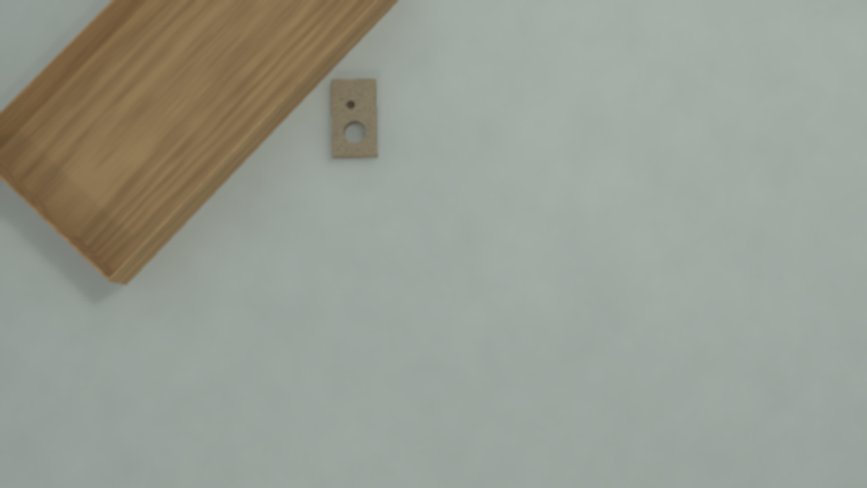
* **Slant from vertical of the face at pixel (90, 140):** 90°
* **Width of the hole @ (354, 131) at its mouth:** 1.9 cm
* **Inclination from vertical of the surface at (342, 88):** 90°
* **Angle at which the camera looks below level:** 83°
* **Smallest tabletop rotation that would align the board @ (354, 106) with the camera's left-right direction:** 89°
